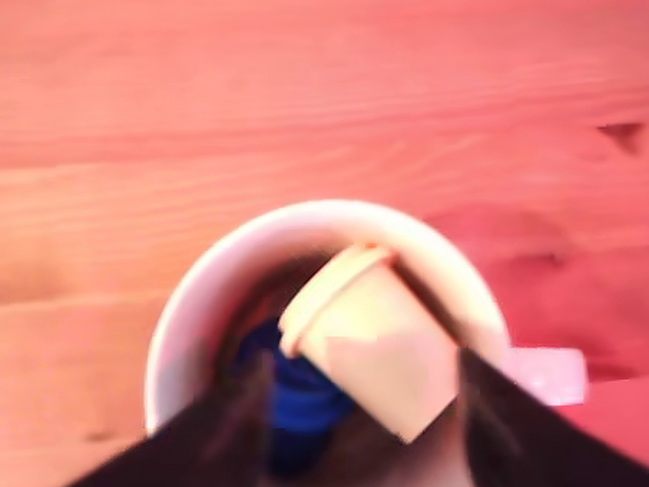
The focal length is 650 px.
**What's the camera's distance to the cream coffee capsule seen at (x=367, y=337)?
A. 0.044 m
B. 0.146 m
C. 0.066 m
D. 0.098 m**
B. 0.146 m

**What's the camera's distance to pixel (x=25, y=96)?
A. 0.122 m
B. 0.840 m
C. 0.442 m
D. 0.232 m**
D. 0.232 m

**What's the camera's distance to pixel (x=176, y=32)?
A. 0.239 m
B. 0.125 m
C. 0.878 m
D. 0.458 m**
A. 0.239 m

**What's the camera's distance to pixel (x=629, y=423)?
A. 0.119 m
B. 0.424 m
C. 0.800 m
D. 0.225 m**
D. 0.225 m

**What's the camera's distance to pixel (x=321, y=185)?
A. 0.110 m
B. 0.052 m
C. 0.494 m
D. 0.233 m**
D. 0.233 m

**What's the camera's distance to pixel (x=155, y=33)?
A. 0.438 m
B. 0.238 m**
B. 0.238 m

